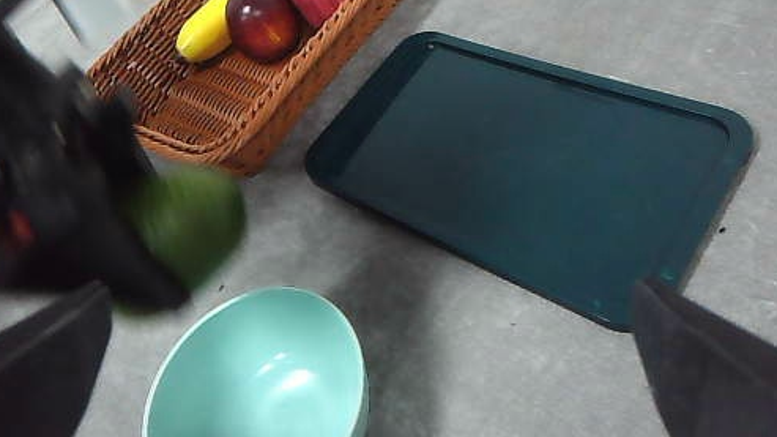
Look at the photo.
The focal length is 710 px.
Does the gripper move away from the dark teal tray at (580, 185) when it travels right?
=> No
Need to move the gripper away from the bowl at (257, 398) — which way sideways should it go?
=> Right
Considering only up and down in the image, which one takes the gripper away from the bowl at (257, 398)?
=> Up
Starting at the dark teal tray at (580, 185) in the picture, would you move down or up to reach the bowl at (257, 398)?
=> Down
i'm wondering: would 40 centimeters forward leave the fingertips short of the dark teal tray at (580, 185)?
=> No
